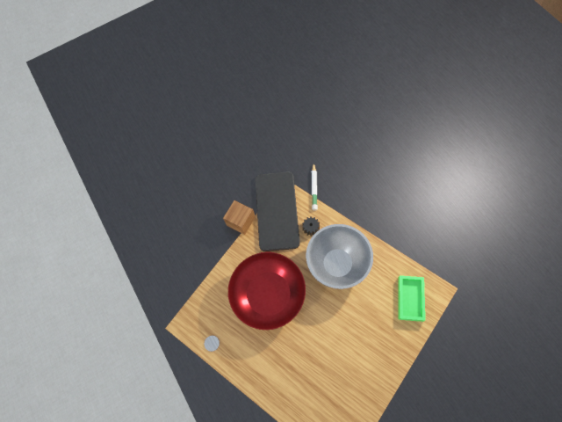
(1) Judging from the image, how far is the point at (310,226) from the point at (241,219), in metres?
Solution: Approximately 0.123 m
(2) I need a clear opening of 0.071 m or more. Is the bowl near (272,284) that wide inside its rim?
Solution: Yes
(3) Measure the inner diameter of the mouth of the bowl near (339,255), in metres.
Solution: Approximately 0.103 m
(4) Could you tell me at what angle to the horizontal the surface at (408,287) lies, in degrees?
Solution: Approximately 0°
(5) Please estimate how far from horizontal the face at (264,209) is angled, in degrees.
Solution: Approximately 0°
